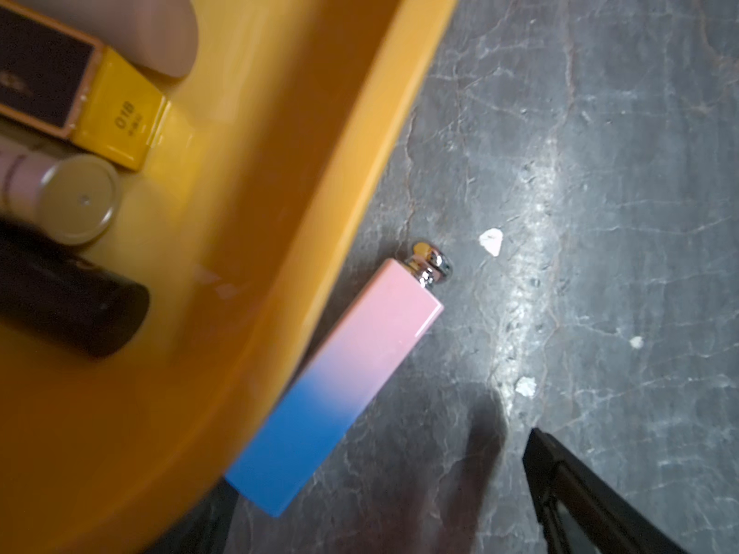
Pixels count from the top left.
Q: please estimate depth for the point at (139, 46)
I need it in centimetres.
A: 8.1 centimetres.
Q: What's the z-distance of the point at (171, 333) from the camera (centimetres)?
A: 9.5 centimetres.
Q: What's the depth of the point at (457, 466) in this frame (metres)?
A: 0.105 metres.
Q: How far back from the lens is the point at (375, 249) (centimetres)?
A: 10.3 centimetres.
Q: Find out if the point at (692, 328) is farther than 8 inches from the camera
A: No.
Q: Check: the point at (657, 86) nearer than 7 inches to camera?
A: Yes.
